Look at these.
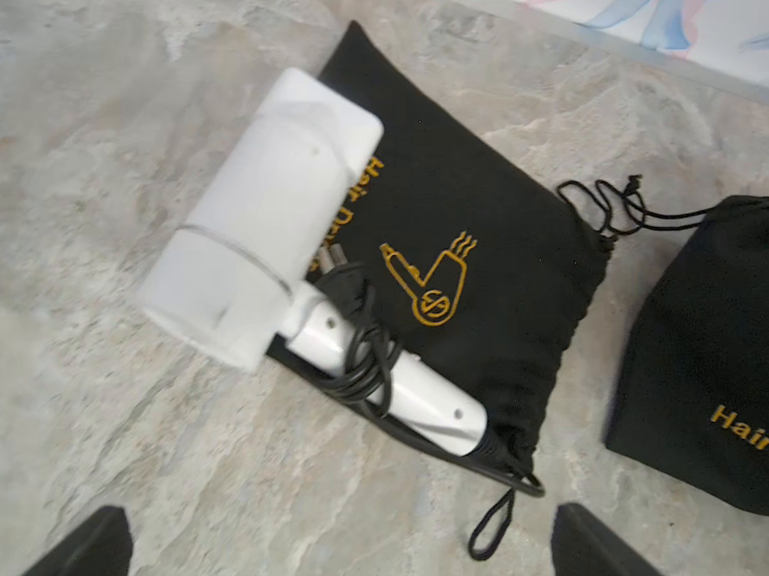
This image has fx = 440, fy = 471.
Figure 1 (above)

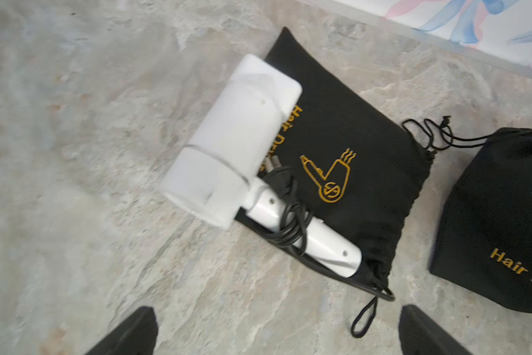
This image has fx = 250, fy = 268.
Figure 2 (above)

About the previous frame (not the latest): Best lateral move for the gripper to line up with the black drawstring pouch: right.
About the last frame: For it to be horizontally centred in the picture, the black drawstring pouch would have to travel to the left.
